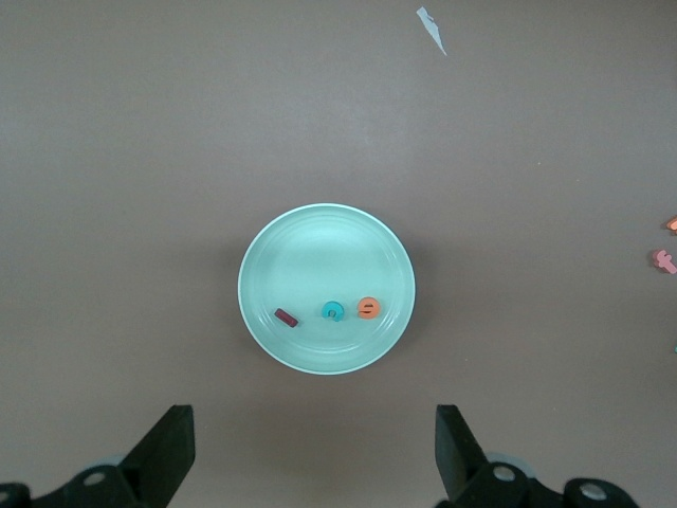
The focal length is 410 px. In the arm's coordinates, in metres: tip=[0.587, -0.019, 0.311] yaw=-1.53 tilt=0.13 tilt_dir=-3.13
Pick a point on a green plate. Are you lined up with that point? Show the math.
Green plate: pixel (321, 254)
Going straight down, the gripper lands at: (333, 253)
Error right in the image ≈ -0.015 m
Error up in the image ≈ 0.000 m
Image right, in the arm's axes = (cos(yaw), sin(yaw)) = (cos(-1.53), sin(-1.53)) = (0.041, -0.999)
Image up, in the arm's axes = (-sin(yaw), cos(yaw)) = (0.999, 0.041)
Move = error right × image right + error up × image up = -0.015 × (0.041, -0.999) + 0.000 × (0.999, 0.041) = (-0.001, 0.015) m
Goal = tip + move = (0.587, -0.019) + (-0.001, 0.015) = (0.586, -0.004) m
Distance to move = √((-0.001)² + 0.015²) = 0.015 m
Lined up (within 0.02 m)? 0.015 < 0.02, so yes
